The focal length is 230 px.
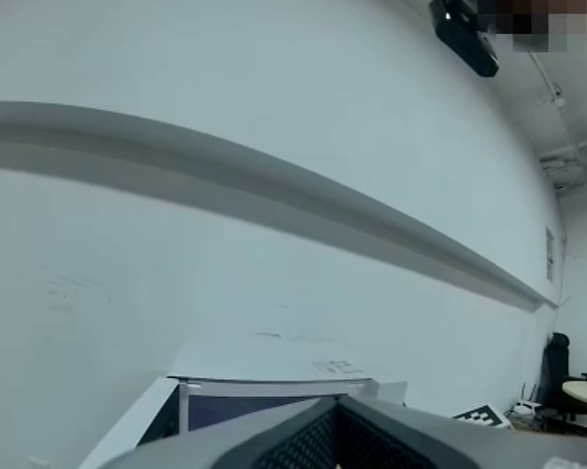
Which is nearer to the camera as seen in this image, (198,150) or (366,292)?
(198,150)

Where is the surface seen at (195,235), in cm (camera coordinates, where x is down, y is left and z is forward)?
(-0.4, 30.7, 72.5)

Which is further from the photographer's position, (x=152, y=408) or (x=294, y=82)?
(x=294, y=82)

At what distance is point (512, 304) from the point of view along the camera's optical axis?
135.0 centimetres

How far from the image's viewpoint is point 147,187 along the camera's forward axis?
0.707 meters

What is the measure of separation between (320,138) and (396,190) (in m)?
0.330

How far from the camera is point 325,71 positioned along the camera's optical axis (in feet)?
2.719

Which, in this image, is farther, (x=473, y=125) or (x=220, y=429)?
(x=473, y=125)

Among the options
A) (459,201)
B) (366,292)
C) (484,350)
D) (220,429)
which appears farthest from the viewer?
(484,350)

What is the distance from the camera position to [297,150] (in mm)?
711

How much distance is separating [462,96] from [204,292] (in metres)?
1.829

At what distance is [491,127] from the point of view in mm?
1339

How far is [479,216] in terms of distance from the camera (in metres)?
1.027

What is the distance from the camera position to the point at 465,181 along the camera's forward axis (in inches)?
40.56

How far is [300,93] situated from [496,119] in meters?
1.757

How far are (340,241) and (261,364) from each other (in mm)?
601

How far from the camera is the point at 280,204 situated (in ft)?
2.762

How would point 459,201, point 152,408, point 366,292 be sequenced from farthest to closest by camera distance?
1. point 459,201
2. point 366,292
3. point 152,408

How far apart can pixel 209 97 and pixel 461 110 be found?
54.76 inches

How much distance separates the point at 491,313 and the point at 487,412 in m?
1.609

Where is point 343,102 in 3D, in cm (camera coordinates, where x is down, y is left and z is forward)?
(-49.4, -17.0, 82.4)

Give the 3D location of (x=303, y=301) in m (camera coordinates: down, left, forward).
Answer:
(0.234, -0.033, 0.791)

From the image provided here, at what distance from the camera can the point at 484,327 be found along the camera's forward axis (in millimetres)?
1152
